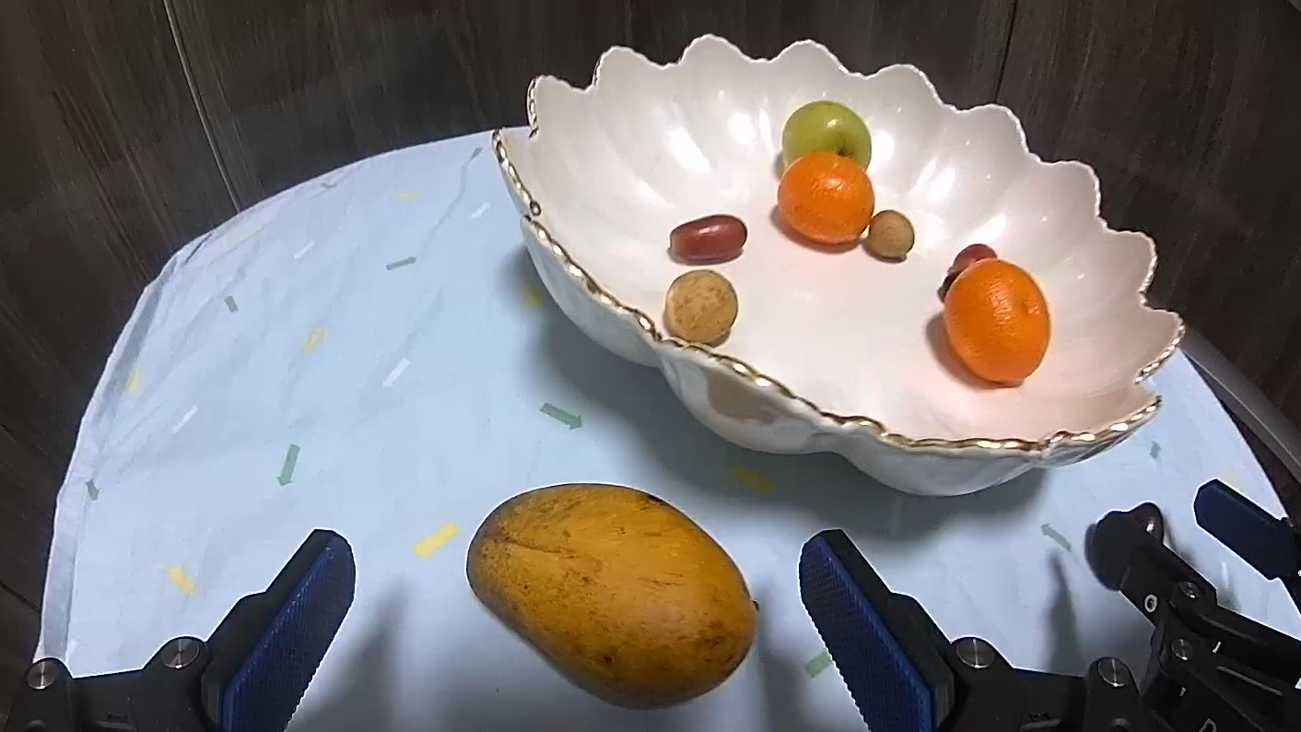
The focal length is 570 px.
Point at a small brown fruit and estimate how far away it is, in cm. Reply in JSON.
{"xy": [698, 301], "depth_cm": 18.6}
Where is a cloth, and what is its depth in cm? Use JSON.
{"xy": [350, 359], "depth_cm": 21.1}
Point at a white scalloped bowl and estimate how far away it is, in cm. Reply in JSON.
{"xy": [831, 359], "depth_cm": 19.1}
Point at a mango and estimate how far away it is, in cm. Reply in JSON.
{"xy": [606, 579], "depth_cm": 11.9}
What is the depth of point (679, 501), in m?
0.166
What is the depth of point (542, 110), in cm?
21.9
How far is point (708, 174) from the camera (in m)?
0.275
